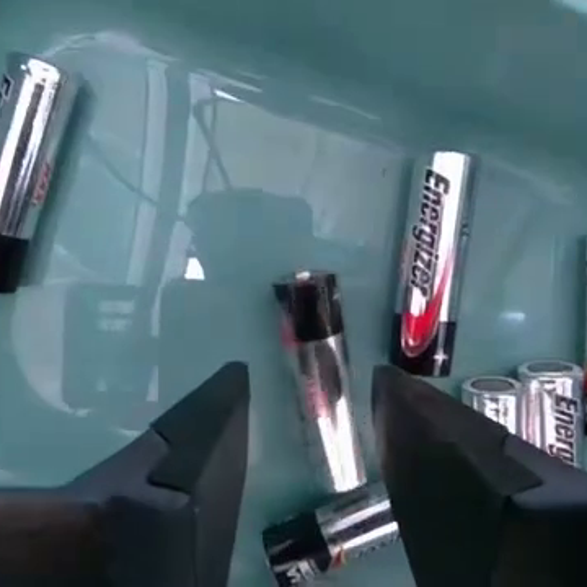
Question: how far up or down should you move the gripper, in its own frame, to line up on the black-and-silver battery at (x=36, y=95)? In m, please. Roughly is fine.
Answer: Up: 0.06 m

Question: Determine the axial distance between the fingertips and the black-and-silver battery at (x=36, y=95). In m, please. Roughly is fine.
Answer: Roughly 0.02 m

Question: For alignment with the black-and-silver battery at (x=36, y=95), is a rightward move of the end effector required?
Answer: No

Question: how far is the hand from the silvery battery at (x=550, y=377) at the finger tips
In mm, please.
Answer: Roughly 57 mm

